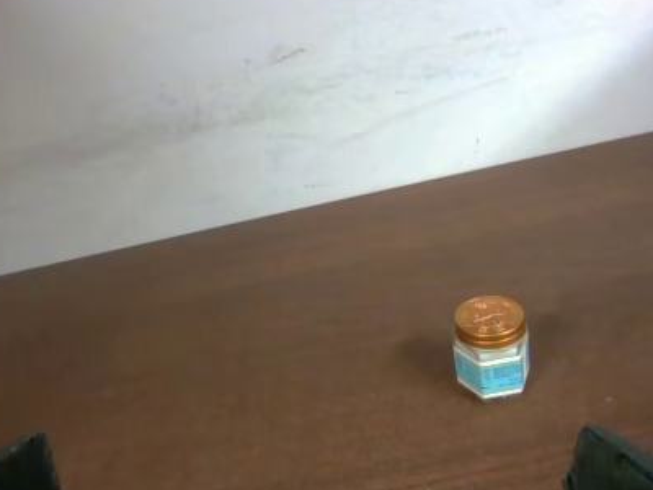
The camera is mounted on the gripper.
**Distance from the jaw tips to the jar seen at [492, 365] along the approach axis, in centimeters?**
17.9 centimeters.

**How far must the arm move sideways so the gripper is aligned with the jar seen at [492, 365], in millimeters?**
Right by 100 millimeters.

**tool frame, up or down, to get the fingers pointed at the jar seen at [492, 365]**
Down.

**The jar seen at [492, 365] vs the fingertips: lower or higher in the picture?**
Higher.

